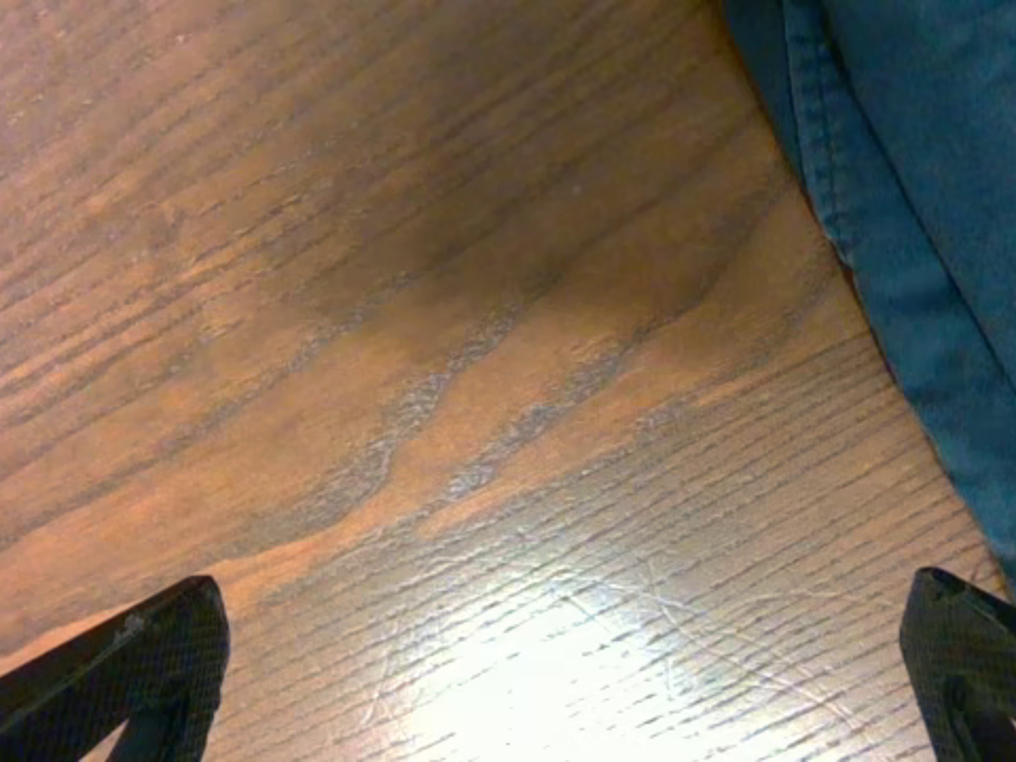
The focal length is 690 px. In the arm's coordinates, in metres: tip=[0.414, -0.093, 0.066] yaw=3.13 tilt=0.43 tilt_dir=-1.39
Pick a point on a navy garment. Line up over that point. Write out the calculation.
Navy garment: at (1010, 134)
Going straight down, the gripper lands at: (587, 516)
Offset right in the picture ≈ 0.096 m
Offset up in the picture ≈ 0.090 m
Picture right, in the arm's axes = (cos(yaw), sin(yaw)) = (cos(3.13), sin(3.13)) = (-1.000, 0.012)
Picture up, in the arm's axes = (-sin(yaw), cos(yaw)) = (-0.012, -1.000)
Move = offset right * picture right + offset up * picture up = 0.096 * (-1.000, 0.012) + 0.090 * (-0.012, -1.000) = (-0.097, -0.089) m
New position = tip + move = (0.414, -0.093) + (-0.097, -0.089) = (0.317, -0.182) m
Distance to move = sqrt((-0.097)^2 + (-0.089)^2) = 0.132 m
Lined up before the move (within 0.02 m)? 0.132 >= 0.02, so no
